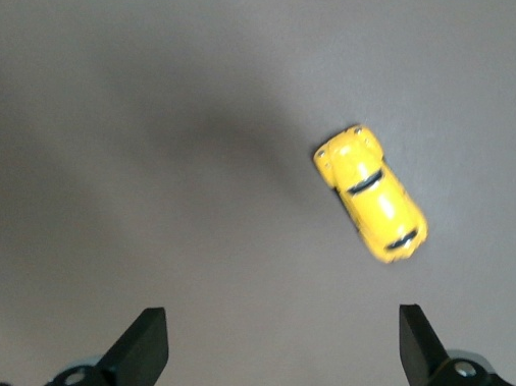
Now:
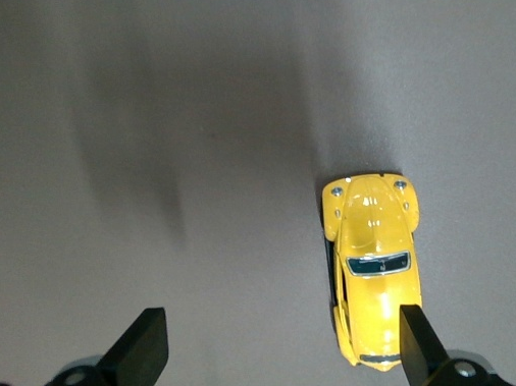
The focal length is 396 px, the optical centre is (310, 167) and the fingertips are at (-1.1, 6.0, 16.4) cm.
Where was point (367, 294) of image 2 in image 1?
[368, 202]
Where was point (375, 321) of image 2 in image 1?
[383, 218]
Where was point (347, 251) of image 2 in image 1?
[343, 185]
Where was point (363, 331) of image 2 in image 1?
[378, 228]
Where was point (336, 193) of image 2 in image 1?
[321, 154]
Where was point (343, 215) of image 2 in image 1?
[331, 165]
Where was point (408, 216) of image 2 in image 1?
[370, 145]
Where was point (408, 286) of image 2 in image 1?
[393, 186]
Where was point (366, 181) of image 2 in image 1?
[337, 139]
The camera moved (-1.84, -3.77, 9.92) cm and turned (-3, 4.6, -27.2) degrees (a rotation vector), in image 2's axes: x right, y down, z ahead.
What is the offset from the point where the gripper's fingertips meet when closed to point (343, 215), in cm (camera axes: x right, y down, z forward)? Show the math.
Same point in image 1: (331, 165)
Lens distortion: small
Without the rotation = (331, 165) rotated by (3, -4.6, 27.2) degrees = (304, 147)
Shift in y = 147 − 215 = -68 px
Pixels from centre = 147 − 167 = -20 px
Depth = (focal length × move down − pixels from centre × move ahead) / shift = (396 × (-3.77) − (-20) × 9.92) / (-68) = (-1492.92 − (-198.4)) / (-68) = -1294.52 / (-68) = 19.0 cm
Right of the camera = (x − centre x) × depth / focal length = (343 − 310) × 19.0 / 396 = 1.6 cm
Down from the camera = (y − centre y) × depth / focal length = (215 − 167) × 19.0 / 396 = 2.3 cm
From the fingertips = (right, down, depth) − fingertips = (1.6, 2.3, 19.0) − (-1.1, 6.0, 16.4) = (2.7, -3.7, 2.6) cm
Between the fingers? no
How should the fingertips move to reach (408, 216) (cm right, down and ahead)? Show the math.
Same point in image 1: (370, 145)
Lens distortion: small
Without the rotation = (370, 145) rotated by (3, -4.6, 27.2) degrees = (347, 148)
Shift in y = 148 − 216 = -68 px
Pixels from centre = 148 − 167 = -19 px
Depth = (focal length × move down − pixels from centre × move ahead) / shift = (396 × (-3.77) − (-19) × 9.92) / (-68) = (-1492.92 − (-188.48)) / (-68) = -1304.44 / (-68) = 19.2 cm
Right of the camera = (x − centre x) × depth / focal length = (408 − 310) × 19.2 / 396 = 4.8 cm
Down from the camera = (y − centre y) × depth / focal length = (216 − 167) × 19.2 / 396 = 2.4 cm
From the fingertips = (right, down, depth) − fingertips = (4.8, 2.4, 19.2) − (-1.1, 6.0, 16.4) = (5.9, -3.6, 2.8) cm
Between the fingers? no
